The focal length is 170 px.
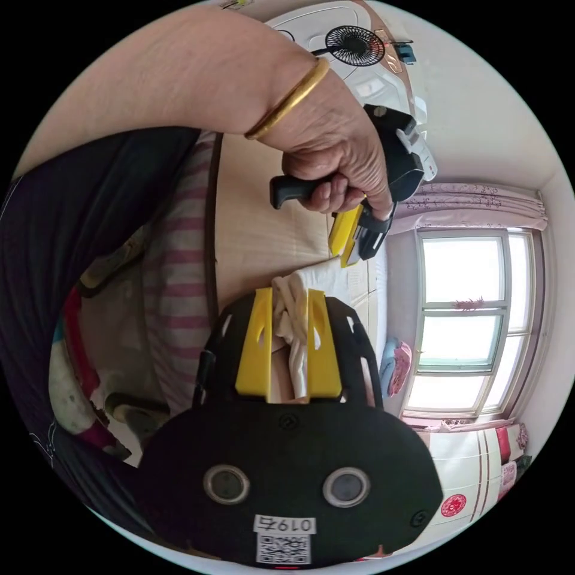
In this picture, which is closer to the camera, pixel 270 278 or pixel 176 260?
pixel 176 260

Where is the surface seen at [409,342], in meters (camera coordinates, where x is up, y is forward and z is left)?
(-0.809, 2.235, -1.950)

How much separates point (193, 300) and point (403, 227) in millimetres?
2681

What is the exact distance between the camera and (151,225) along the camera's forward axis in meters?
0.266

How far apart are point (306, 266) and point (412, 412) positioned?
3.942 meters

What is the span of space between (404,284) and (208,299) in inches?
110.51

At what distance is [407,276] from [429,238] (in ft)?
2.605

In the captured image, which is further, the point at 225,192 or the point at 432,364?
the point at 432,364

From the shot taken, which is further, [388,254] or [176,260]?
[388,254]

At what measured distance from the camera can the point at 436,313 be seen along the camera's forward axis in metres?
2.156

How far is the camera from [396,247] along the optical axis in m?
2.253

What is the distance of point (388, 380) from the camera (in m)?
1.797

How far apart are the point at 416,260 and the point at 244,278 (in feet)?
9.233

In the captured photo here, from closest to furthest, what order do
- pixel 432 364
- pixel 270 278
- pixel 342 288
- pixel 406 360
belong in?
pixel 270 278
pixel 342 288
pixel 406 360
pixel 432 364

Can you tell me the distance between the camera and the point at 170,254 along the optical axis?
206 millimetres

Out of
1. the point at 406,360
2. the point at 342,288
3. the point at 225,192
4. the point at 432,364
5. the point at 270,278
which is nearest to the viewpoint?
the point at 225,192

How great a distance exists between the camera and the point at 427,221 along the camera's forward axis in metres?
1.770

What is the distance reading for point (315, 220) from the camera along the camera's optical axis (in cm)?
38.8

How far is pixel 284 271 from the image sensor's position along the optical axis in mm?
296

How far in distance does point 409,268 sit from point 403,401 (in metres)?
2.363

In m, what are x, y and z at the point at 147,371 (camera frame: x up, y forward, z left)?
(-0.413, 0.627, 0.732)

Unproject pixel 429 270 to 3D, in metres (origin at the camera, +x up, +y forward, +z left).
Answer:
(0.351, 2.186, -2.326)

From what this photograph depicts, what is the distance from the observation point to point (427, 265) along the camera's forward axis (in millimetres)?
2199
